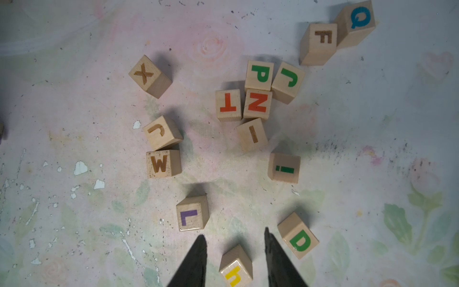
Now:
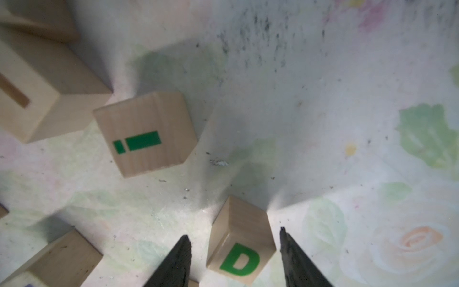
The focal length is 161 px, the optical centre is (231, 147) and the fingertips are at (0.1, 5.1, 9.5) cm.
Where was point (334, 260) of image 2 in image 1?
[338, 282]
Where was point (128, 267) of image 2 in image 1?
[217, 232]
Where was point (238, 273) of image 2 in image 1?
[297, 248]
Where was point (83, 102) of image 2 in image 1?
[263, 146]
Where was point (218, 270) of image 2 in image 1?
[288, 241]
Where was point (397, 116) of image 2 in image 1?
[383, 206]
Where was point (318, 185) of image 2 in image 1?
[340, 226]
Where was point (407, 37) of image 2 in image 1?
[389, 174]
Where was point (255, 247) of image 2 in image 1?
[310, 236]
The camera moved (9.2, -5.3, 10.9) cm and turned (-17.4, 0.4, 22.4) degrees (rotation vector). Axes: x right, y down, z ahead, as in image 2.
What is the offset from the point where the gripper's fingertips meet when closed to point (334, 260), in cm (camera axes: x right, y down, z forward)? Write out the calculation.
In image 1: (338, 282)
Lens distortion: small
With the camera's turn undone = (338, 282) rotated by (17.4, -0.4, -22.4) degrees = (350, 174)
Parallax in y = 174 - 260 = -86 px
Pixels from centre = 174 - 147 = 27 px
Depth = (focal length * move down - pixels from centre * move ahead) / parallax = (161 * (-5.3) - 27 * 10.9) / (-86) = (-853.3 - 294.3) / (-86) = -1147.6 / (-86) = 13.3 cm
Right of the camera ≈ 8.5 cm
Down from the camera ≈ 8.7 cm
Offset = (right, down, depth) - fingertips = (8.5, 8.7, 13.3) - (0.1, 5.1, 9.5) = (8.4, 3.6, 3.8) cm
Between the fingers? no
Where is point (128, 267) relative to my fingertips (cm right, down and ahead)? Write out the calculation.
In image 1: (217, 232)
Lens distortion: small
With the camera's turn undone = (217, 232) rotated by (17.4, -0.4, -22.4) degrees = (239, 177)
Parallax in x = 239 - 128 = 111 px
Pixels from centre = 239 - 231 = 8 px
Depth = (focal length * move right - pixels from centre * move ahead) / parallax = (161 * 9.2 - 8 * 10.9) / 111 = (1481.2 - 87.2) / 111 = 1394 / 111 = 12.6 cm
Right of the camera ≈ -8.1 cm
Down from the camera ≈ 8.8 cm
Offset = (right, down, depth) - fingertips = (-8.1, 8.8, 12.6) - (0.1, 5.1, 9.5) = (-8.2, 3.7, 3.1) cm
Between the fingers? no
